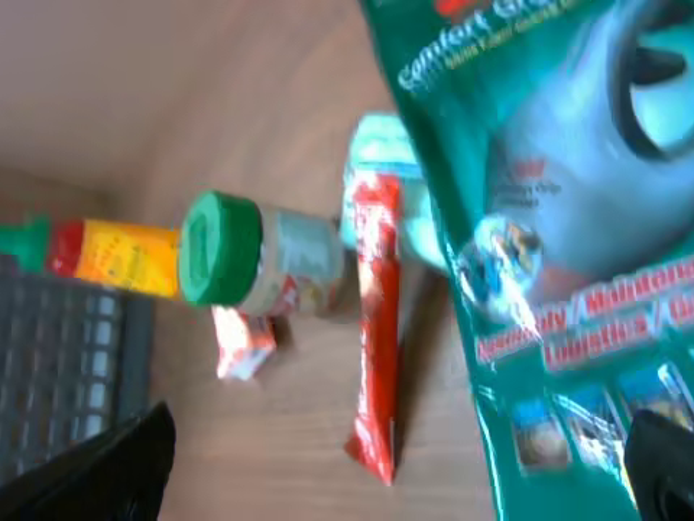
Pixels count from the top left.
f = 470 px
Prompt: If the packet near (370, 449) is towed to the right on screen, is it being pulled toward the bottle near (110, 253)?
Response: no

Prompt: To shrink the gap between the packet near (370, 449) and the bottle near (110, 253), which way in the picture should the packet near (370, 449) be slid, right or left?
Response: left

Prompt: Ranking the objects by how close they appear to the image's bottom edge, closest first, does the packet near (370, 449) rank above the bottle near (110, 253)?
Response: yes

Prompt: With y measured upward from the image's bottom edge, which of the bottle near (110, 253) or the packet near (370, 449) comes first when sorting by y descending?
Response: the bottle

